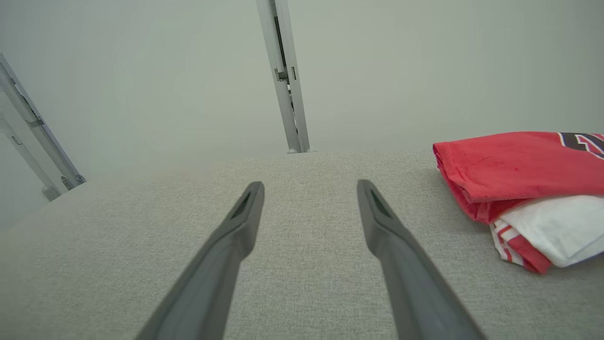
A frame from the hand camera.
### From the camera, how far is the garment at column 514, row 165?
Approximately 22.9 cm.

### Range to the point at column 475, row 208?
The point at column 475, row 208 sits about 22.1 cm away.

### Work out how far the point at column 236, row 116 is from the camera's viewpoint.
The point at column 236, row 116 sits about 78.3 cm away.

